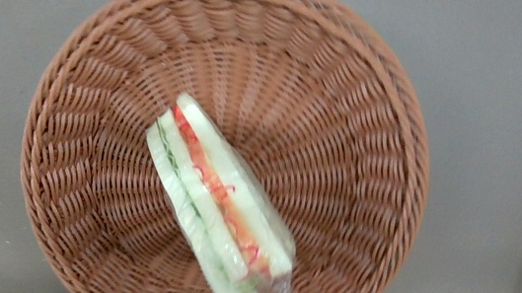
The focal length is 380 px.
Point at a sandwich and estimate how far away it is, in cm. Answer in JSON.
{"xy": [217, 209], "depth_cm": 23.5}
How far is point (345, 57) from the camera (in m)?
0.25
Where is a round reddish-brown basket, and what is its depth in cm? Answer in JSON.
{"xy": [344, 188], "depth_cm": 31.1}
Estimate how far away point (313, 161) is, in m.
0.30
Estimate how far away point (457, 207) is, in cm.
33.0
